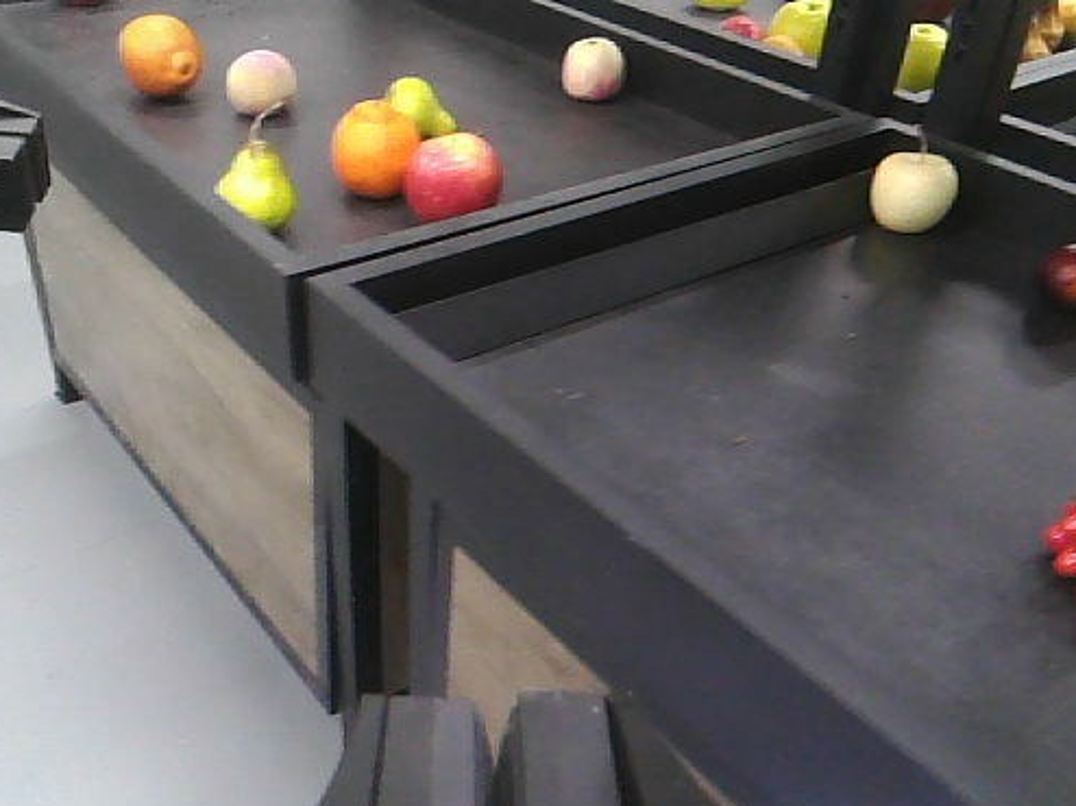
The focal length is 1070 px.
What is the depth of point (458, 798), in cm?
9.9
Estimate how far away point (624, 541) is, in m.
0.600
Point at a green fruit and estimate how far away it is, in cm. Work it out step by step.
Location: (258, 186)
Edges: (233, 164), (294, 205)
Size in pixels = √((294 − 233)² + (205 − 164)²) = 73 px
Physical size ≈ 6.5 cm
Distance from the camera = focal length × physical size / size in pixels = 1070 × 6.5 / 73 = 95.3 cm
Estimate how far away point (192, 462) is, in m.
1.449
